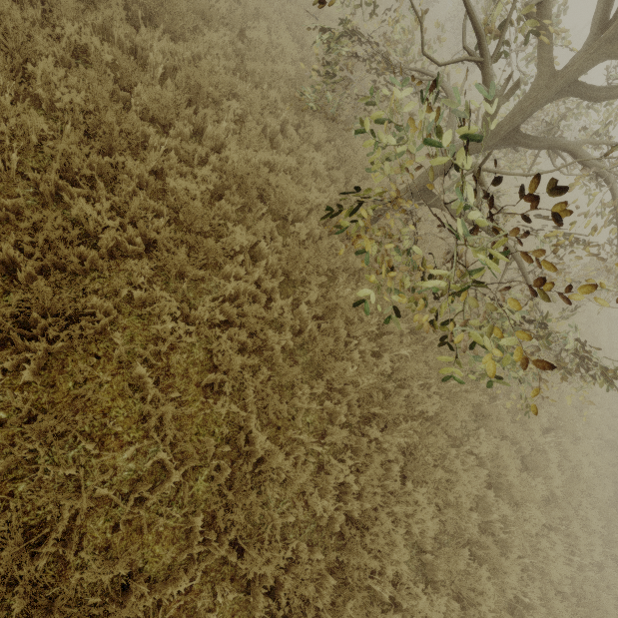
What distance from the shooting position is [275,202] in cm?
583

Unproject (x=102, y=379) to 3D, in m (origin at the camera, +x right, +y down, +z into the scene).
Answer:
(-2.42, 0.83, 3.71)

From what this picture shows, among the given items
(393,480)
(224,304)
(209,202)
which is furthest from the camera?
(209,202)

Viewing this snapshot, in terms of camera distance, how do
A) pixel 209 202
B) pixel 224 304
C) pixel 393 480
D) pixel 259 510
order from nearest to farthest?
pixel 259 510, pixel 224 304, pixel 393 480, pixel 209 202

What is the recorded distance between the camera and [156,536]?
3426 mm

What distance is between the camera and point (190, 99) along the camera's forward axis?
5.96 metres

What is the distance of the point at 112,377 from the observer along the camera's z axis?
12.4ft

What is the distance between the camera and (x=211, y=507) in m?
3.48

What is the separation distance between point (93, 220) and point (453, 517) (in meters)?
7.17

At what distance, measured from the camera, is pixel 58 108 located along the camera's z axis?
4.32 meters

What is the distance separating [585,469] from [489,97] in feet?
31.0

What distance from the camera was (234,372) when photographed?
429 centimetres

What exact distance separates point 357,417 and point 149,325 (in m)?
3.43

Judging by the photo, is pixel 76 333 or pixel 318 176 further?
pixel 318 176

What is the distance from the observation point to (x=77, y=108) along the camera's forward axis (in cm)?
442

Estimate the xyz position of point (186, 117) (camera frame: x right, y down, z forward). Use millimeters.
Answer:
(-2166, -3372, 5647)

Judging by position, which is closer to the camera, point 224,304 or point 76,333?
point 76,333

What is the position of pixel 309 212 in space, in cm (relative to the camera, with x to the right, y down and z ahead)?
(1, -201, 666)

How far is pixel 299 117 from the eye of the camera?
23.1 feet

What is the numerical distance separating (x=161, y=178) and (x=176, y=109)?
4.32 feet

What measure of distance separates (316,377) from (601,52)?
212 inches

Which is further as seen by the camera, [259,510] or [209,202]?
[209,202]
